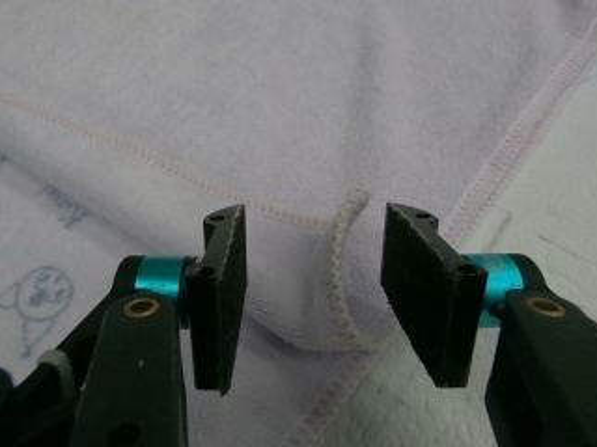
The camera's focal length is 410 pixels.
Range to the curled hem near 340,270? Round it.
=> 4 inches
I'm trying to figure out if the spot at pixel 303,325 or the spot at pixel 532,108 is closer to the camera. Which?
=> the spot at pixel 303,325
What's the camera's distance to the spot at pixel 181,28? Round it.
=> 8 inches
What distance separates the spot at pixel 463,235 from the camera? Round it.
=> 5 inches
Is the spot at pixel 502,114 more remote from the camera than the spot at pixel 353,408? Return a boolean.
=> true
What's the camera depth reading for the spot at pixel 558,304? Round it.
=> 3 inches
